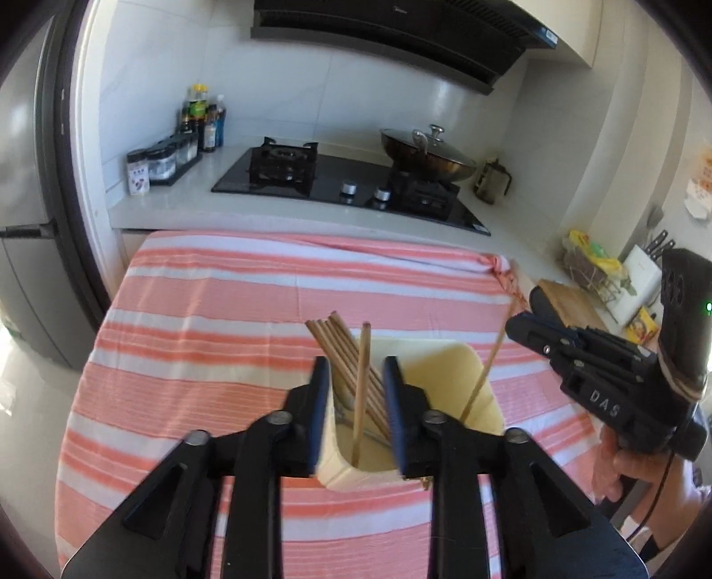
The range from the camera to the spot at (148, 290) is 37.2 cm.
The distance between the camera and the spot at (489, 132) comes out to 92.9 cm.
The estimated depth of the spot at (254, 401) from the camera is 29.7 cm.
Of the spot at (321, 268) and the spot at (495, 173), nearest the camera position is the spot at (321, 268).
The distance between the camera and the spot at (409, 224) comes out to 62.5 cm.
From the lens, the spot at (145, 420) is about 23.1 cm away.
